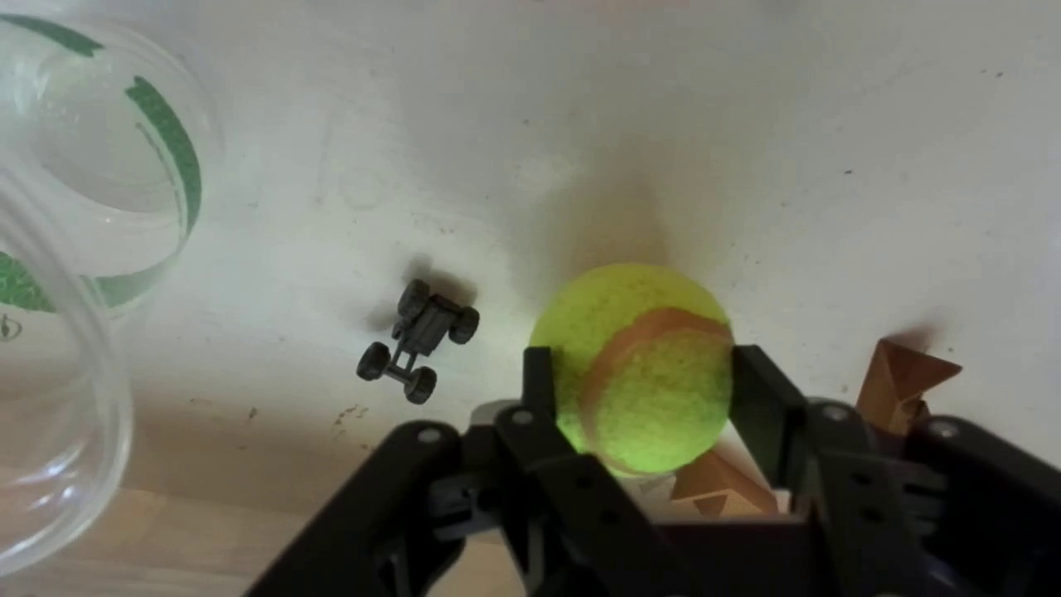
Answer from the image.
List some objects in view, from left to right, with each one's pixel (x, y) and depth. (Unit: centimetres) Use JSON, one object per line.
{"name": "clear plastic cup", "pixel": [108, 142], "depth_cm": 16.7}
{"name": "brown folded paper", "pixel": [715, 487], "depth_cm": 24.0}
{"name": "brown folded paper", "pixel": [897, 377], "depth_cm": 22.8}

